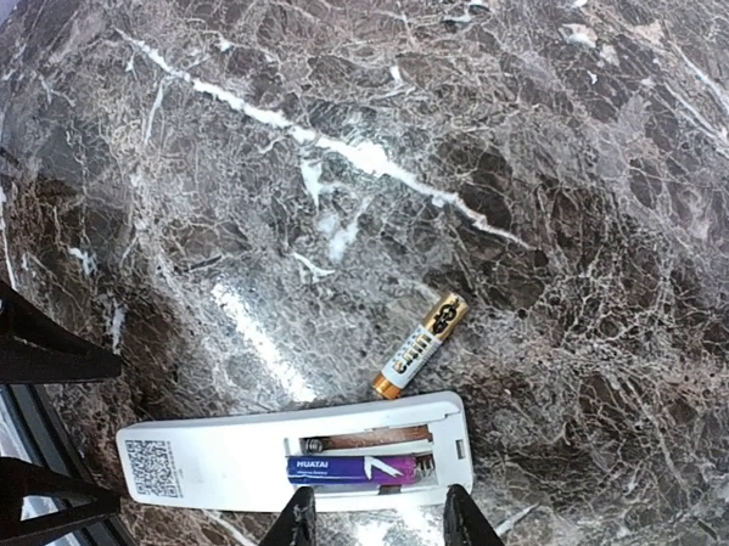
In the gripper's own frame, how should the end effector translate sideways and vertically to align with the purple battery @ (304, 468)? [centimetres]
2.5 cm left, 2.2 cm down.

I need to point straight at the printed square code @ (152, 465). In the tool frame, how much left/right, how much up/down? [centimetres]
9.5 cm left, 4.2 cm down.

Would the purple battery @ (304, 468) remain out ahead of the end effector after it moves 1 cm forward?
Yes.

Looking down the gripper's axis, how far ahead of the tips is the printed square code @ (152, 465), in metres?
0.040 m.

